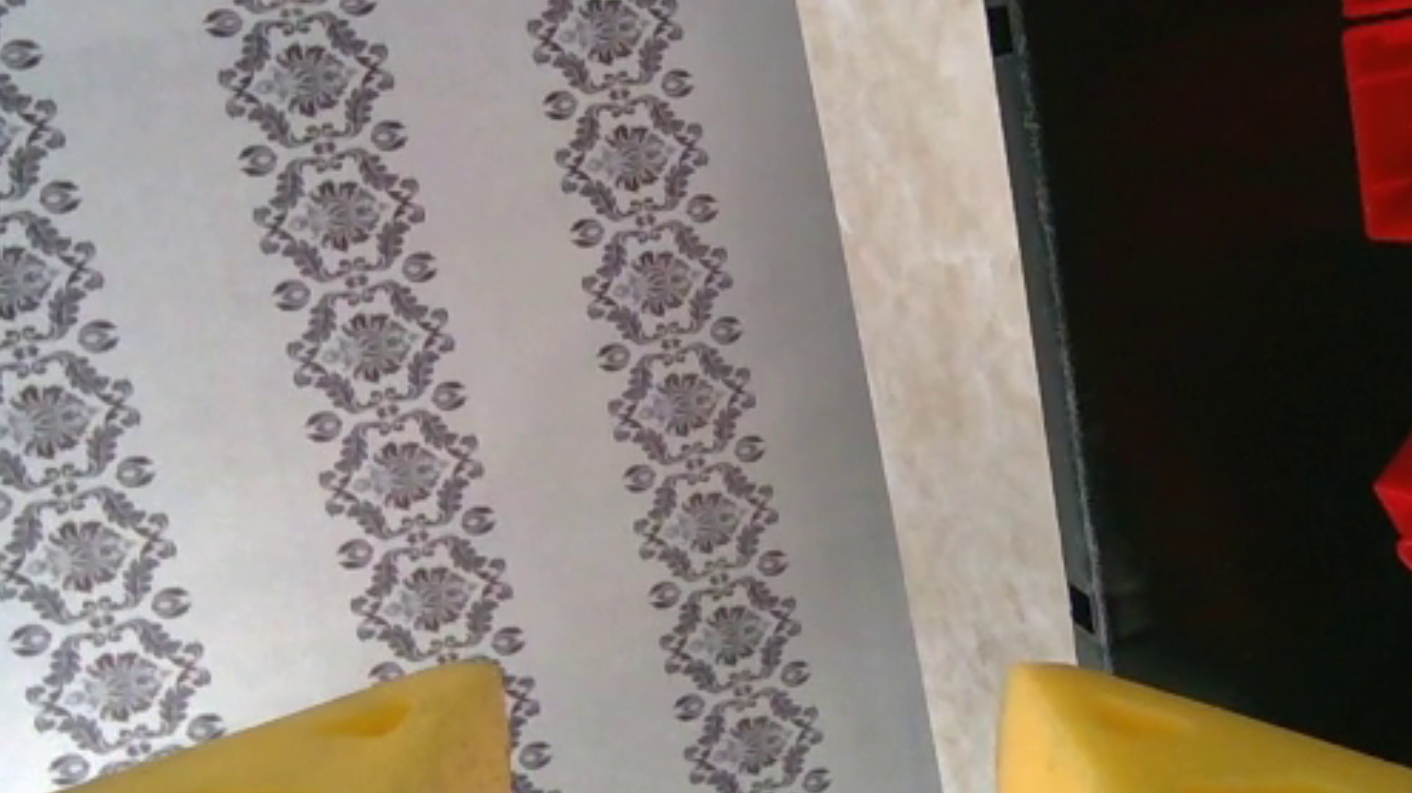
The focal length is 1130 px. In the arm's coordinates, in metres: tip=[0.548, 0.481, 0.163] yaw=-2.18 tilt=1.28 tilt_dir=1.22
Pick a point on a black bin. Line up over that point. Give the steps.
Black bin: pixel (1045, 172)
Where the gripper would land: right of the image
Error right in the image ≈ -0.067 m
Error up in the image ≈ -0.002 m
Image right, in the arm's axes = (cos(yaw), sin(yaw)) = (cos(-2.18), sin(-2.18)) = (-0.572, -0.820)
Image up, in the arm's axes = (-sin(yaw), cos(yaw)) = (0.820, -0.572)
Move = error right · image right + error up · image up = -0.067 · (-0.572, -0.820) + (-0.002) · (0.820, -0.572) = (0.037, 0.056) m
Goal = tip + move = (0.548, 0.481) + (0.037, 0.056) = (0.585, 0.537) m
Length of the move = √(0.037² + 0.056²) = 0.067 m
Lined up already (within 0.02 m)? 0.067 ≥ 0.02, so no
